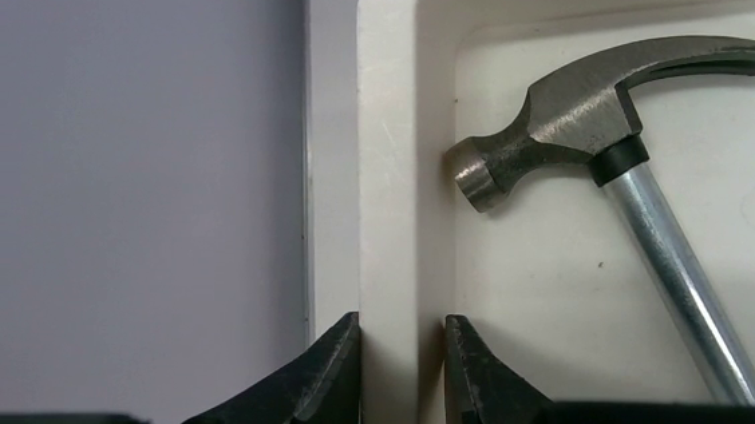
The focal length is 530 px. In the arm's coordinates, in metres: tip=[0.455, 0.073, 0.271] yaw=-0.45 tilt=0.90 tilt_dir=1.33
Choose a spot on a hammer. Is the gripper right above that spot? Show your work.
Hammer: pixel (578, 118)
Spot straight below the gripper: (403, 325)
Gap right in the picture ≈ 0.048 m
Gap up in the picture ≈ 0.053 m
Picture right, in the arm's axes = (cos(yaw), sin(yaw)) = (cos(-0.45), sin(-0.45)) = (0.900, -0.435)
Picture up, in the arm's axes = (-sin(yaw), cos(yaw)) = (0.435, 0.900)
Move = gap right × picture right + gap up × picture up = 0.048 × (0.900, -0.435) + 0.053 × (0.435, 0.900) = (0.066, 0.027) m
Goal = tip + move = (0.455, 0.073) + (0.066, 0.027) = (0.521, 0.100) m
Distance to move = √(0.066² + 0.027²) = 0.071 m
Lined up (within 0.02 m)? 0.071 ≥ 0.02, so no
